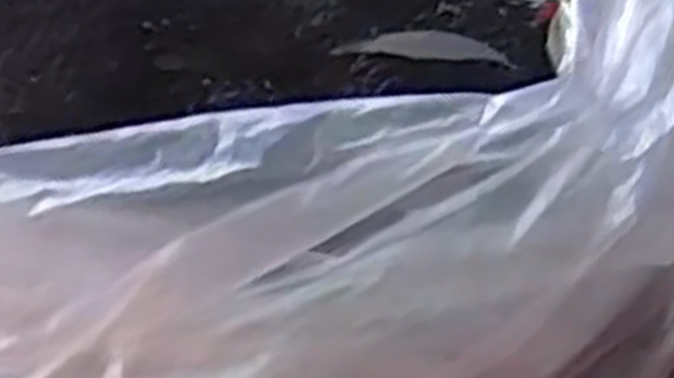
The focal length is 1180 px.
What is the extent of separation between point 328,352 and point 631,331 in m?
0.092

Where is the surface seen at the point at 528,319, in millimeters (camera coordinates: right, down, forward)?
(51, 35, 314)

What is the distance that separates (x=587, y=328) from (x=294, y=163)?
0.322ft

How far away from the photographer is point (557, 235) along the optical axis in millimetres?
324

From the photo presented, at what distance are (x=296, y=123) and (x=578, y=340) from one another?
102 millimetres

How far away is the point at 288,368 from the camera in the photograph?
0.302 metres

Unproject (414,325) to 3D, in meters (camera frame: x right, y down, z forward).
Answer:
(0.020, 0.035, 0.304)

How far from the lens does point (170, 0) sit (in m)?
0.379

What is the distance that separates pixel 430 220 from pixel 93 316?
0.084m

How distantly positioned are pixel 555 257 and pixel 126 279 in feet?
0.368

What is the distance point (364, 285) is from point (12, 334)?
84 mm

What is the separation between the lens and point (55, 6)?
1.269ft

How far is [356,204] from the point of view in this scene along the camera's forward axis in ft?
0.958

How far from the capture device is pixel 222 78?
0.356m

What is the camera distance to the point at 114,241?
0.286 metres

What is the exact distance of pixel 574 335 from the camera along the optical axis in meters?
0.321

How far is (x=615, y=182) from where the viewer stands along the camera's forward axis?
331 mm

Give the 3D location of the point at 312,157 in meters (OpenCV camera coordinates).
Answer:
(-0.006, -0.008, 0.286)
